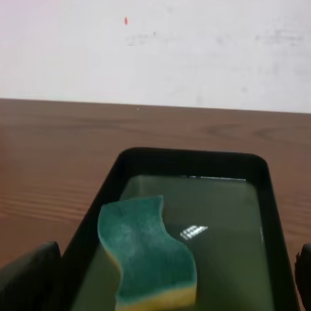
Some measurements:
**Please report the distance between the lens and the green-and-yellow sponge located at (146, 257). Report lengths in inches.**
10.2 inches

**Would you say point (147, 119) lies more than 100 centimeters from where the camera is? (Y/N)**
N

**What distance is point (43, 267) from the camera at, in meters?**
0.086 meters

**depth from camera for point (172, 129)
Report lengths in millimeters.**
523 millimeters

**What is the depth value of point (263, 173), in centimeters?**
35.3 centimeters

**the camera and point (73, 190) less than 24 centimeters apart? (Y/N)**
N

